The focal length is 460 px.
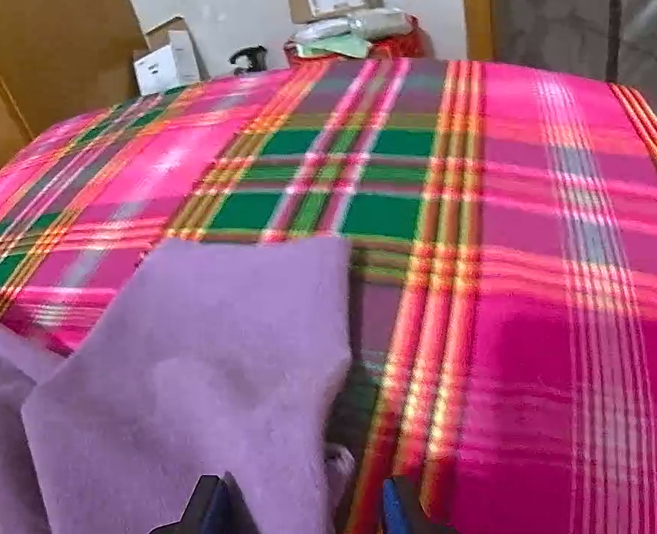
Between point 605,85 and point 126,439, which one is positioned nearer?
point 126,439

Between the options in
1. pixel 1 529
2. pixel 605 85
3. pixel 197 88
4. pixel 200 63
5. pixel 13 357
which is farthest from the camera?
pixel 200 63

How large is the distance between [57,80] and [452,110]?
1113 millimetres

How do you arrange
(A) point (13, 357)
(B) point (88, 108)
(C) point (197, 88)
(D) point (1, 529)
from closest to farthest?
(D) point (1, 529), (A) point (13, 357), (C) point (197, 88), (B) point (88, 108)

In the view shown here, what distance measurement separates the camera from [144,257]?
0.24 m

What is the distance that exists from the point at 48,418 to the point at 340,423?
108 mm

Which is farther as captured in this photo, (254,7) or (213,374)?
(254,7)

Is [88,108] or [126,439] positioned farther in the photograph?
[88,108]

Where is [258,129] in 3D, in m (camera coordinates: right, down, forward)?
(-0.051, -0.106, 0.337)

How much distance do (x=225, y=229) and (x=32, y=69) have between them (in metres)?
1.07

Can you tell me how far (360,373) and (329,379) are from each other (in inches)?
0.69

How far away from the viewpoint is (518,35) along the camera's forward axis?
3.986 ft

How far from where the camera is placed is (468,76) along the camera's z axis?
0.35m

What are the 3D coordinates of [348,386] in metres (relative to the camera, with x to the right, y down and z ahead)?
(0.008, 0.043, 0.162)

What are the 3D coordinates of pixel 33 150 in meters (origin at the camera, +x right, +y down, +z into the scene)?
(-0.378, -0.175, 0.506)

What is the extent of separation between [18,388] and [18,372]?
1.6 cm

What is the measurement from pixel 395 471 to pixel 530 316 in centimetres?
8.3

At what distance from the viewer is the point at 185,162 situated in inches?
12.82

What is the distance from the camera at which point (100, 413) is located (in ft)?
0.48

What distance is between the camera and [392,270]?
20.2 centimetres

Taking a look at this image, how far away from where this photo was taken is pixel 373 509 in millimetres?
128

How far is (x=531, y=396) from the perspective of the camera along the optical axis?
0.478 feet

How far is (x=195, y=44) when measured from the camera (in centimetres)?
127.3
